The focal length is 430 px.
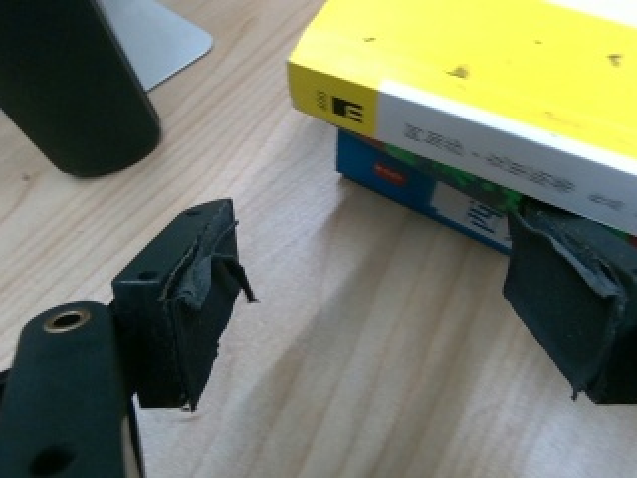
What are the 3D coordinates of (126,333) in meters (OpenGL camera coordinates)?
(-0.031, -0.015, -0.072)

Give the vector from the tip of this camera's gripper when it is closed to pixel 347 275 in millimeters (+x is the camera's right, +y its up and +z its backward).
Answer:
(-9, -5, -20)

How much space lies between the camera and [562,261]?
0.08 m

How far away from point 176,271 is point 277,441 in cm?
6.0

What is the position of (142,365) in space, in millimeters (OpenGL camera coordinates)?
(-29, -21, -73)

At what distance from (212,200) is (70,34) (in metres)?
0.06

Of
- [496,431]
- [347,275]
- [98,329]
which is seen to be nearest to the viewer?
[98,329]

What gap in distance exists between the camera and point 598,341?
0.07 m

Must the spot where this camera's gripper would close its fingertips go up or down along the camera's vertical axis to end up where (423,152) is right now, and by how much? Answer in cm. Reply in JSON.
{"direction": "up", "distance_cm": 2.6}

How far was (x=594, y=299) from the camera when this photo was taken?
71 mm

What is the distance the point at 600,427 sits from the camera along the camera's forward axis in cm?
10.5

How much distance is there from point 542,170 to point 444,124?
22 millimetres

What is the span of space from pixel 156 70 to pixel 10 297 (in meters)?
0.10

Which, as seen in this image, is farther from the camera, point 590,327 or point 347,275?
point 347,275

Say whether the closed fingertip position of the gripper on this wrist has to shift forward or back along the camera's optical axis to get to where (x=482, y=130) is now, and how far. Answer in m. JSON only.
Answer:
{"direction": "back", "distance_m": 0.027}

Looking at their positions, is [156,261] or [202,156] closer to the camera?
[156,261]

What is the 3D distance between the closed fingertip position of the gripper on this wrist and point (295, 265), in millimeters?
33

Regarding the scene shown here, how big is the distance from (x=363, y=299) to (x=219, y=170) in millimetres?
70

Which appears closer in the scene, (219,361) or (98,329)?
(98,329)

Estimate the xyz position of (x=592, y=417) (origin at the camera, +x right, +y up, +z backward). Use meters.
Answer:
(0.071, -0.046, -0.107)

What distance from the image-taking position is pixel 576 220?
0.08 m

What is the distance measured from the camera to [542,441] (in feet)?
0.34

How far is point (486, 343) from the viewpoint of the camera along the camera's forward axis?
0.12 meters

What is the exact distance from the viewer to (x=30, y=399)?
0.06 meters

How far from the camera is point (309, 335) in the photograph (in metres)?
0.12

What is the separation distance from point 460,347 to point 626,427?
0.147 ft

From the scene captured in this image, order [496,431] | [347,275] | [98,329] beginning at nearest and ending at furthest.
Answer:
[98,329]
[496,431]
[347,275]
